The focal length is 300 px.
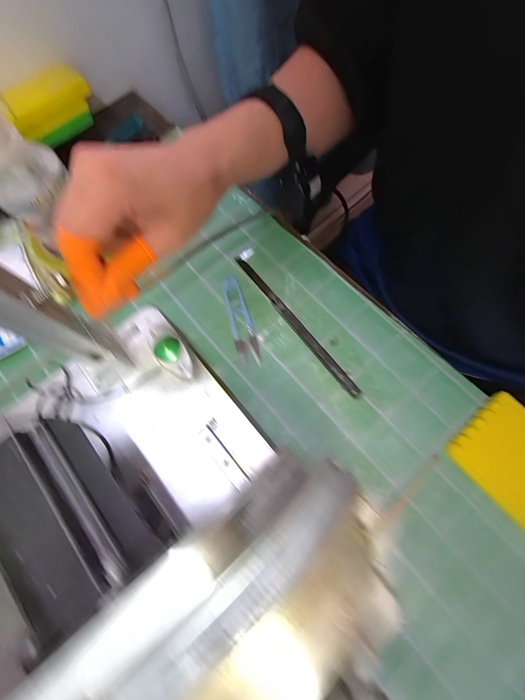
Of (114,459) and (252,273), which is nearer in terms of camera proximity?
(114,459)

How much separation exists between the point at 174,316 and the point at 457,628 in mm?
374

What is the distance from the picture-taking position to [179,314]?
0.332 m

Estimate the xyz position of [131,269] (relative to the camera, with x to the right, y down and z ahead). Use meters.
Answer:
(-0.093, -0.057, 0.215)

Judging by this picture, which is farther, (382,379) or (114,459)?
(382,379)

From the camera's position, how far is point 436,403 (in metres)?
0.292

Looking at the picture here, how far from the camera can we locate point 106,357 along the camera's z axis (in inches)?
10.22

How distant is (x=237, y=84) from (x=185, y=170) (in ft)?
1.184

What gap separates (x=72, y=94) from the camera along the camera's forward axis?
340mm

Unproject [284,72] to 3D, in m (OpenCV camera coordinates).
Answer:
(0.021, -0.275, 0.301)

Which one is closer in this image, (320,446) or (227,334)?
(320,446)

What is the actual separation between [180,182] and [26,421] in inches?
9.60

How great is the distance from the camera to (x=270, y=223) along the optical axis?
0.361m

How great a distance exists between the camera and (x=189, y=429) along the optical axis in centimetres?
29.1

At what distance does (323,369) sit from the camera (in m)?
0.312

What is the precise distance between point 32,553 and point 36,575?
0.036ft

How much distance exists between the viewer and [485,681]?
0.233 metres

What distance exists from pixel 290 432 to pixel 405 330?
16.3 centimetres

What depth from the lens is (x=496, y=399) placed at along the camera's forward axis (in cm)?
28.5

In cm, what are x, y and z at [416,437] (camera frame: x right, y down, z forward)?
(14.4, 8.1, 28.4)

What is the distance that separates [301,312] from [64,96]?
355 mm
